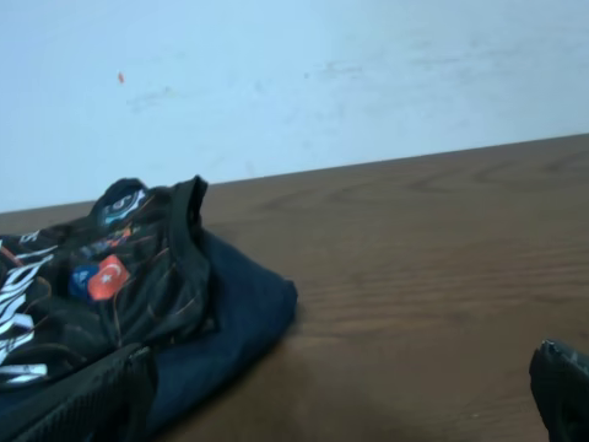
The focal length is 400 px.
The gripper must shift which way to line up with the jersey @ (81, 287), left or right? Reply in plain English.
From the hand's current position, the jersey @ (81, 287) is to the left.
Advance the TCP 9 cm along its approach direction: would it remain short of the navy garment @ (253, 296)?
yes
What lateral offset separates the navy garment @ (253, 296) from the gripper's fingertips? Reply in plain English.
To be in line with the navy garment @ (253, 296), the fingertips should slide 6.7 cm to the left.
how far is the jersey @ (81, 287) in front of gripper along the direction its pointing
Reply in plain English.
The forward distance from the fingertips along the gripper's axis to the jersey @ (81, 287) is 13.6 cm.
